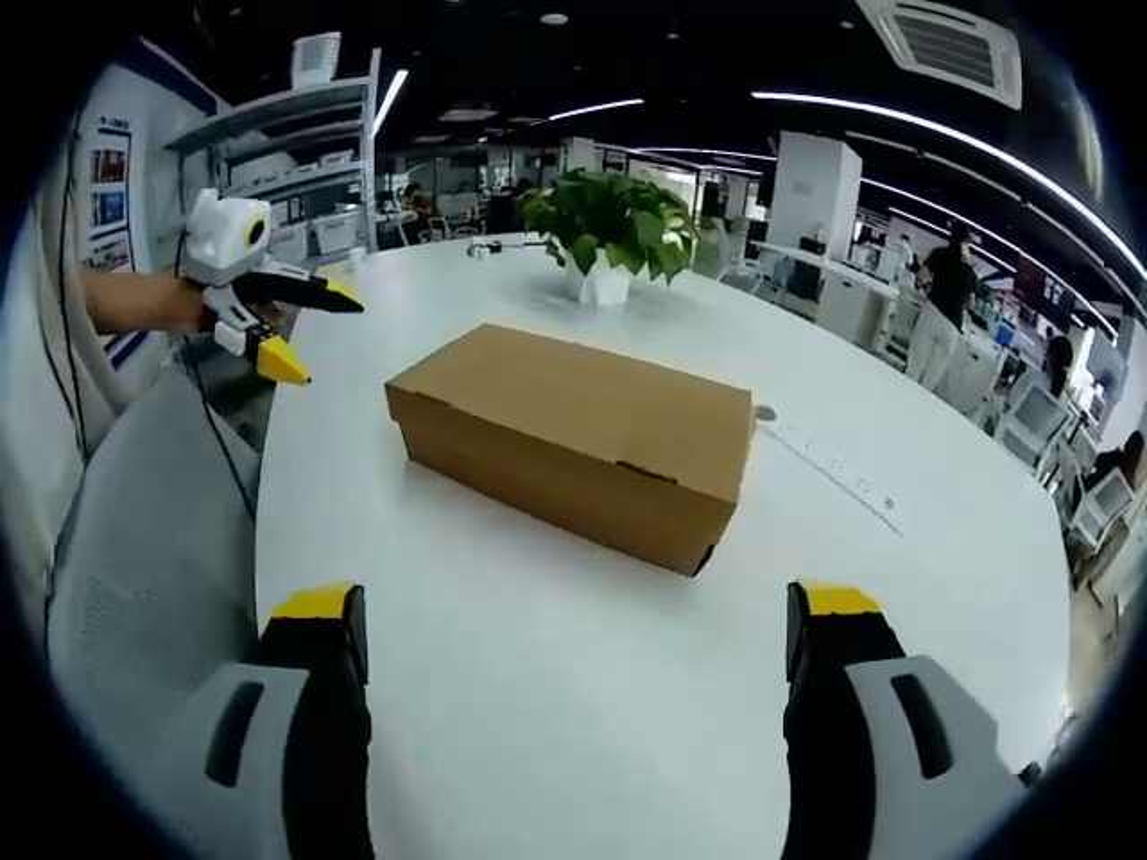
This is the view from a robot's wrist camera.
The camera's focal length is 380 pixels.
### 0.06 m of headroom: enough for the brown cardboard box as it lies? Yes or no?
no

